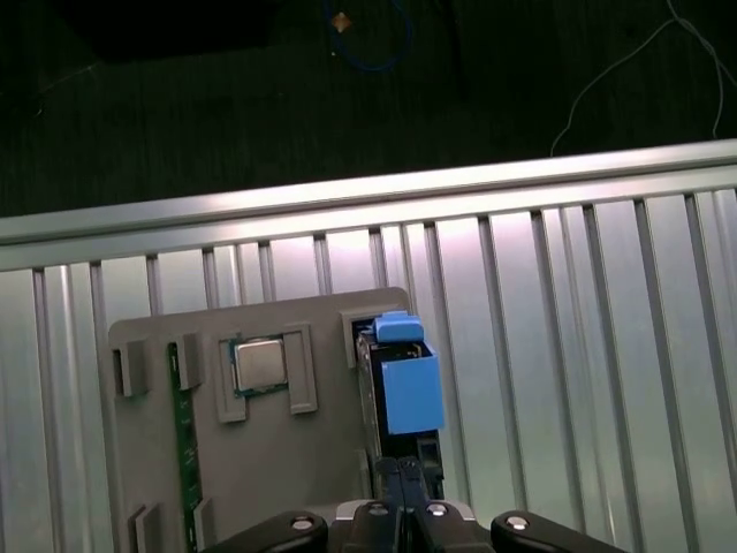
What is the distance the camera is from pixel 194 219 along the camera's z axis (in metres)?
0.321

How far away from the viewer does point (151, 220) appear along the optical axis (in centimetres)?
31.6

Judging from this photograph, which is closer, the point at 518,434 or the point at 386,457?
the point at 386,457

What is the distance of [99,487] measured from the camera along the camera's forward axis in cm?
30.3

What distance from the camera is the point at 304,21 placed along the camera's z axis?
1.145 metres

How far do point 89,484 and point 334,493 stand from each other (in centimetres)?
16.5

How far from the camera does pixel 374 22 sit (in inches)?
45.50

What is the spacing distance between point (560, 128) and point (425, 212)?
1021 millimetres

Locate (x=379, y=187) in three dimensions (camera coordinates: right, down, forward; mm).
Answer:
(8, -67, 325)

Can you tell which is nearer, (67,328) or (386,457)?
(386,457)

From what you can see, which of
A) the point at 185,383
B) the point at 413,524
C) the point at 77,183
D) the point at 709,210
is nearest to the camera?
the point at 413,524

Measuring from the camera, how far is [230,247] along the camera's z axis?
1.045 ft

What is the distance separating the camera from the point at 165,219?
1.041 ft

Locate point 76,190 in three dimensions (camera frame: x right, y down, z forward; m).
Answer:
(-0.716, -0.223, 1.105)

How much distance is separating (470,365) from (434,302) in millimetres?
51

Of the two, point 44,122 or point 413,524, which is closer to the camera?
point 413,524

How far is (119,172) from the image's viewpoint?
1109mm

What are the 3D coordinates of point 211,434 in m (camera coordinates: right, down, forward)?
(-0.105, 0.102, 0.303)

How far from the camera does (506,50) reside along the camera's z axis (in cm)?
117.8

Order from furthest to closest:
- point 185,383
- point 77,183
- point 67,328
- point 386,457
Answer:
1. point 77,183
2. point 67,328
3. point 185,383
4. point 386,457

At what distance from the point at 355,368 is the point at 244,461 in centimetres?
9.6

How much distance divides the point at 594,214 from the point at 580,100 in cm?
102.4

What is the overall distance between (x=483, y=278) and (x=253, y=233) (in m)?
0.165
